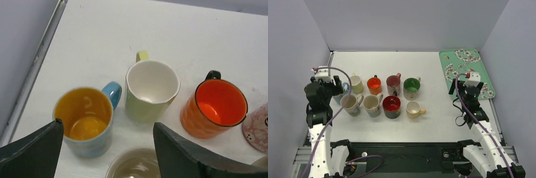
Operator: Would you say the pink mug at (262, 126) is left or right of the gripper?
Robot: right
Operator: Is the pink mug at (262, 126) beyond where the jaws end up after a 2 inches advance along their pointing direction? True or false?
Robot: True.
